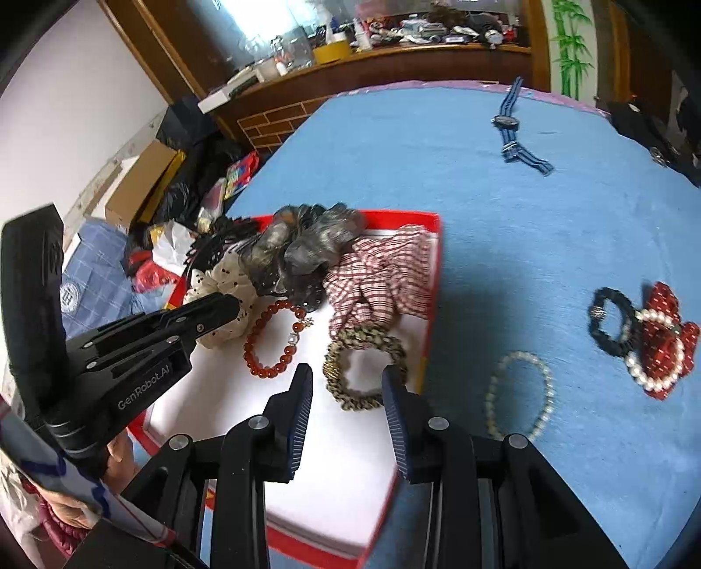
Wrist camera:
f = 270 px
- I'm checking: pixel (517, 211) further than 100 mm from the camera?
- Yes.
- Work out how far pixel (436, 263) is from the camera's viewpoint.
- 177 mm.
- How far away from the viewer does pixel (515, 445) sit?
- 63 mm.
